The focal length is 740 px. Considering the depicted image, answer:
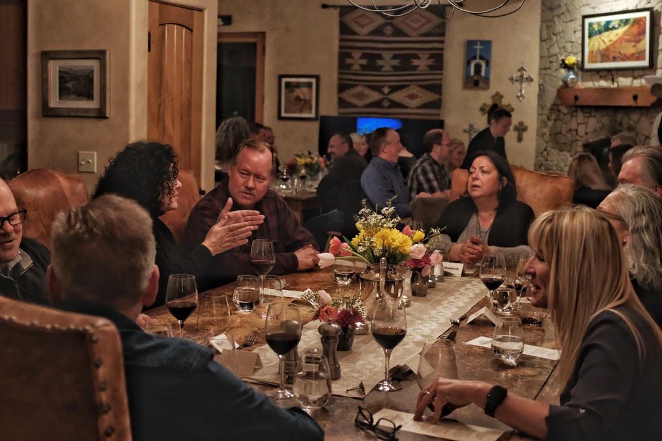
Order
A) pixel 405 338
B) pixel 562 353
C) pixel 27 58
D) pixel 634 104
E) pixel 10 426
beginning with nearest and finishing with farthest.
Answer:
pixel 10 426
pixel 562 353
pixel 405 338
pixel 27 58
pixel 634 104

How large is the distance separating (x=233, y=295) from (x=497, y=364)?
2.81 ft

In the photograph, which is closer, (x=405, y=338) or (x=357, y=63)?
(x=405, y=338)

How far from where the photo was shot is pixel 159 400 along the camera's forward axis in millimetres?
1146

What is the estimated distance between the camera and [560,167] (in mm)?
9008

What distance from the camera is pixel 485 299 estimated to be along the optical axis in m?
2.86

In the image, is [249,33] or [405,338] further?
[249,33]

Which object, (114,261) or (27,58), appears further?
(27,58)

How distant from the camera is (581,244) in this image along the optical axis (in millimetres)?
1632

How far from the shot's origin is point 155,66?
479 centimetres

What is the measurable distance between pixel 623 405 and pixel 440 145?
18.8 feet

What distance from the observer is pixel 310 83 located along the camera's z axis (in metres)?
9.96

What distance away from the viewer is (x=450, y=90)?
9.50m

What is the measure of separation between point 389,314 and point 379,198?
410 cm

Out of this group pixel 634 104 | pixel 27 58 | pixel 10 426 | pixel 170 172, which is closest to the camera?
pixel 10 426

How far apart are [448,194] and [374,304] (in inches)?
176

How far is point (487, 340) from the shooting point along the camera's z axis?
2.27 metres

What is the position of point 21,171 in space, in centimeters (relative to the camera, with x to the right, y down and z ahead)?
(-196, -31, 469)

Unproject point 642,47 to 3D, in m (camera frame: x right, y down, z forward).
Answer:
(3.28, -1.82, 7.82)

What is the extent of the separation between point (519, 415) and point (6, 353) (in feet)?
3.28

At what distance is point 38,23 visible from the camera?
14.8ft

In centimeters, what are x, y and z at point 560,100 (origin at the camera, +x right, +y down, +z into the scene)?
(275, -143, 890)

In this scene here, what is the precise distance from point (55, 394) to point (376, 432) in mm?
673
